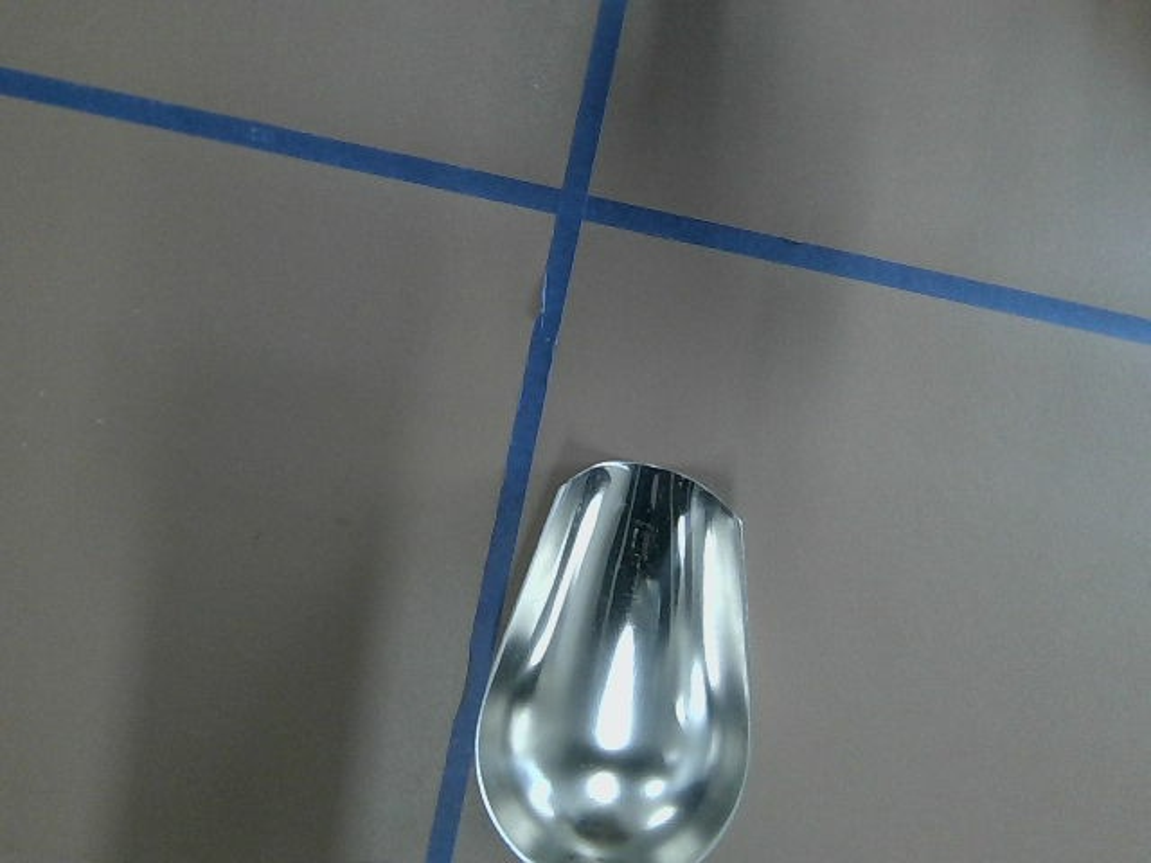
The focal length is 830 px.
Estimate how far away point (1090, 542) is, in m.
0.35
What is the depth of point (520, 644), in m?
0.32
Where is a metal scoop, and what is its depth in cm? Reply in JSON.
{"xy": [615, 684], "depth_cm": 31.7}
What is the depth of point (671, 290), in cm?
33.3
